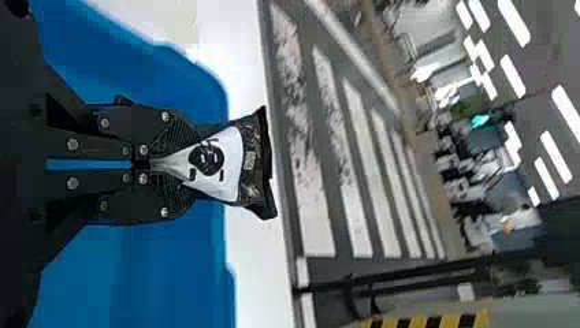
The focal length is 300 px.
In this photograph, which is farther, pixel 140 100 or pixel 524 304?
pixel 524 304

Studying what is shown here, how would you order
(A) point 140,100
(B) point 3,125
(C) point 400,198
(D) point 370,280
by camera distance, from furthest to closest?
(C) point 400,198
(D) point 370,280
(A) point 140,100
(B) point 3,125

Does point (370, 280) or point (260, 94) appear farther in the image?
point (370, 280)

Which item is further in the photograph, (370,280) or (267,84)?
(267,84)

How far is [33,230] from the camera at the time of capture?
93 mm

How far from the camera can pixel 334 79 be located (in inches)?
137.68

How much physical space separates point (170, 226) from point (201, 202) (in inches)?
1.54

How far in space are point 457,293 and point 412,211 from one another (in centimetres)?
198.9

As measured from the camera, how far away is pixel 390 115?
220.83 inches

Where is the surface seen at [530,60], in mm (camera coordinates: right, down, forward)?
(4619, -2003, 5778)

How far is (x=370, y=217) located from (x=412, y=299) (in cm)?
102.8

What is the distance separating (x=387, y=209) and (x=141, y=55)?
353.2 cm

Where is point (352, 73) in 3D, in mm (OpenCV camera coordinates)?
(839, -1308, 4326)

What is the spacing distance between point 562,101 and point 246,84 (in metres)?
6.65

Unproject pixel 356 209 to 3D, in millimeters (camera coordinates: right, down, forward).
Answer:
(564, 432, 2721)

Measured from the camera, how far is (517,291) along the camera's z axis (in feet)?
29.88

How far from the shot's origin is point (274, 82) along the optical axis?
88.14 inches

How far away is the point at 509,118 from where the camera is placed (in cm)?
574.9

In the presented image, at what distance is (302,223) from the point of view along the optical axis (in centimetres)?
190.9

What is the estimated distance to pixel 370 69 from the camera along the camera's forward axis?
5.57m

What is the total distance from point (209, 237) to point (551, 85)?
281.74 inches

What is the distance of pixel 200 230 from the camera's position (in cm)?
26.3

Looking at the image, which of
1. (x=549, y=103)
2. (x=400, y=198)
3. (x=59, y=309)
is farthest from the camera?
(x=549, y=103)
